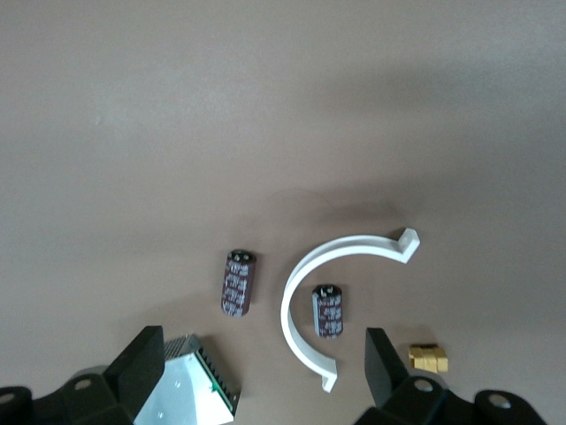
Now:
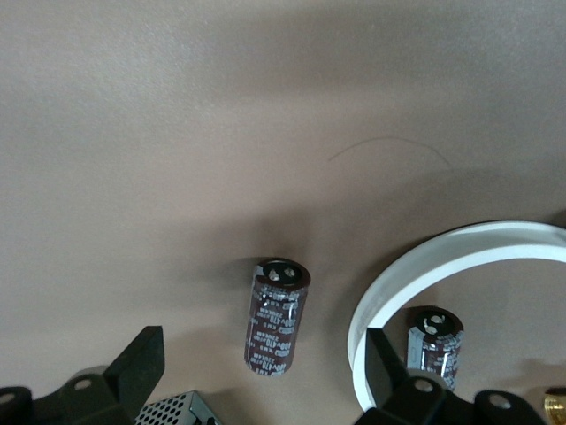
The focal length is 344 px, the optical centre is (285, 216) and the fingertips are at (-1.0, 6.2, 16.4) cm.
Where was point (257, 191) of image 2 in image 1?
[230, 213]
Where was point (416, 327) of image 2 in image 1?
[316, 292]
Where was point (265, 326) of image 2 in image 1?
[231, 285]
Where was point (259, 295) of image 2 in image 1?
[228, 266]
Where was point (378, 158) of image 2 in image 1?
[293, 199]
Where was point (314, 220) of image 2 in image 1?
[261, 230]
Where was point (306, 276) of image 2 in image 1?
[254, 259]
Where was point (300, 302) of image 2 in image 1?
[250, 272]
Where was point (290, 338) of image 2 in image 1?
[244, 292]
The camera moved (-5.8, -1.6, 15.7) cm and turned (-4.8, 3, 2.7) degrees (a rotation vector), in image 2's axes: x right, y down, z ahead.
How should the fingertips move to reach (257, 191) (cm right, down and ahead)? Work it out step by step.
Same point in image 1: (230, 213)
Lens distortion: small
Corrected for the turn = (230, 213) rotated by (4.8, -3, -2.7) degrees = (210, 187)
Shift in x = 210 - 257 = -47 px
Pixels from centre = 210 - 285 = -75 px
Depth = (focal length * move right - pixels from centre * move ahead) / shift = (344 * (-5.8) - (-75) * 15.7) / (-47) = (-1995.2 - (-1177.5)) / (-47) = -817.7 / (-47) = 17.4 cm
Right of the camera = (x - centre x) * depth / focal length = (257 - 285) * 17.4 / 344 = -1.4 cm
Down from the camera = (y - centre y) * depth / focal length = (191 - 216) * 17.4 / 344 = -1.3 cm
Offset = (right, down, depth) - fingertips = (-1.4, -1.3, 17.4) - (-1.0, 6.2, 16.4) = (-0.4, -7.5, 1.0) cm
Between the fingers? no
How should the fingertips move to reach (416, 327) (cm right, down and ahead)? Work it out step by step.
Same point in image 1: (316, 292)
Lens distortion: small
Corrected for the turn = (316, 292) rotated by (4.8, -3, -2.7) degrees = (300, 261)
Shift in x = 300 - 416 = -116 px
Pixels from centre = 300 - 285 = 15 px
Depth = (focal length * move right - pixels from centre * move ahead) / shift = (344 * (-5.8) - 15 * 15.7) / (-116) = (-1995.2 - 235.5) / (-116) = -2230.7 / (-116) = 19.2 cm
Right of the camera = (x - centre x) * depth / focal length = (416 - 285) * 19.2 / 344 = 7.3 cm
Down from the camera = (y - centre y) * depth / focal length = (327 - 216) * 19.2 / 344 = 6.2 cm
Offset = (right, down, depth) - fingertips = (7.3, 6.2, 19.2) - (-1.0, 6.2, 16.4) = (8.3, 0.0, 2.8) cm
Between the fingers? no
